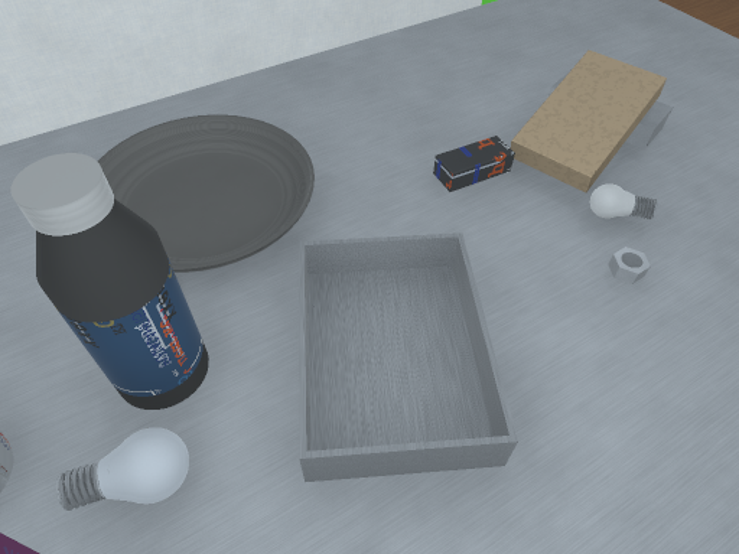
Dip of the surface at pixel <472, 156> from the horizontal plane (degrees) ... 1
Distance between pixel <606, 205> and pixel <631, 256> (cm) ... 3.8
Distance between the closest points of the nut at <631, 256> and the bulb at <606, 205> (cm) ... 2.9
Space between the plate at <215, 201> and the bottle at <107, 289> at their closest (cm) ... 2.9
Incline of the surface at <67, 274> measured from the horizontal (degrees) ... 67
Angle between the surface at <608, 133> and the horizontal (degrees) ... 14
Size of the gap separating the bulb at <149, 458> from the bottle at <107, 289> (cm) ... 1.9
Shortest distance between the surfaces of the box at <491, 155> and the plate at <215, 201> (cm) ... 8.7
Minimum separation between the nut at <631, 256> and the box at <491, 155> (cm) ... 10.1
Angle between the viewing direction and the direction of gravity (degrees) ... 39
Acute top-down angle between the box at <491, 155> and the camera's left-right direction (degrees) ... 27
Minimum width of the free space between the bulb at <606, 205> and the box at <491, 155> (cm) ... 6.0
